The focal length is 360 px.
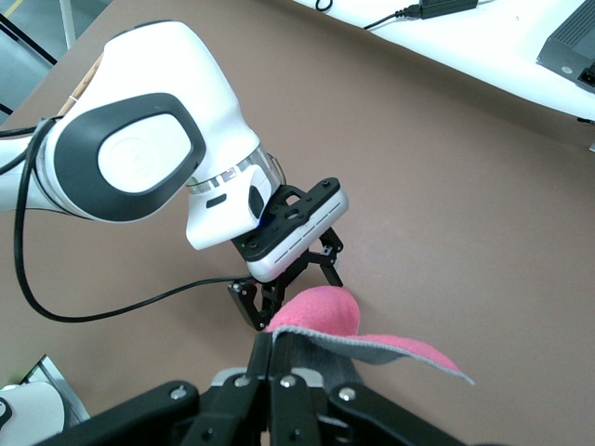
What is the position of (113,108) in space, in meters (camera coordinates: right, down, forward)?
(-0.130, -0.081, 0.249)

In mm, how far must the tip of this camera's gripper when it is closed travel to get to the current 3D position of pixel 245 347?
487

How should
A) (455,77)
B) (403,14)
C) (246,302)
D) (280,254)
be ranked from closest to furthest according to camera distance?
1. (280,254)
2. (246,302)
3. (455,77)
4. (403,14)

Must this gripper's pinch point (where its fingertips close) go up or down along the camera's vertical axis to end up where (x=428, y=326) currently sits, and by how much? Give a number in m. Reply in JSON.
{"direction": "down", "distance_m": 0.100}

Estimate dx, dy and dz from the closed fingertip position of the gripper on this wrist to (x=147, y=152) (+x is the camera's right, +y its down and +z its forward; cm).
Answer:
(-10.0, -11.2, 9.5)

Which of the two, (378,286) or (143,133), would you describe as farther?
(378,286)

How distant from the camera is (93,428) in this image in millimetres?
94

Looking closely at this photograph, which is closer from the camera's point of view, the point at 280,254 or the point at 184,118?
the point at 184,118

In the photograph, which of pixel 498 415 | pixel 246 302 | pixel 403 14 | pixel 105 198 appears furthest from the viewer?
pixel 403 14

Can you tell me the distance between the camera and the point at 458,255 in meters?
0.581

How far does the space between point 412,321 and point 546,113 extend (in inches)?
16.79

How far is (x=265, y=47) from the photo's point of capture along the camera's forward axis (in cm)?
80.5

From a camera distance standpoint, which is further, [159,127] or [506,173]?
[506,173]

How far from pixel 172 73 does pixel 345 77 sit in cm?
51.5

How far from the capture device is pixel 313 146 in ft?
2.303

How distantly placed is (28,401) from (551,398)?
0.847 m

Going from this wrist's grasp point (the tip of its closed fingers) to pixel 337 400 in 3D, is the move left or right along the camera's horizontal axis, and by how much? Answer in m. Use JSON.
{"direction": "right", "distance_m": 0.022}

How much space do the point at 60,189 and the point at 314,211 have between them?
21.0cm

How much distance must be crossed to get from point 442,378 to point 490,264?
0.192 m

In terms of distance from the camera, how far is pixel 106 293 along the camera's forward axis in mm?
716

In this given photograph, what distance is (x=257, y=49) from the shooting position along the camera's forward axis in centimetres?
80.8

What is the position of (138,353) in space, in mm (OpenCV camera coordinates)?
(-300, 240, 663)

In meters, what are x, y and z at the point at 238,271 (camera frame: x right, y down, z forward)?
(-0.113, 0.087, 0.663)

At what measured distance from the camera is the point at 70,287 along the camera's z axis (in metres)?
0.741

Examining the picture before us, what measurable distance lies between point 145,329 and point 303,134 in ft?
1.582

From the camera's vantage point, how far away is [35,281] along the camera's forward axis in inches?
30.20

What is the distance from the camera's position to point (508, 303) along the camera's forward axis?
0.544 meters
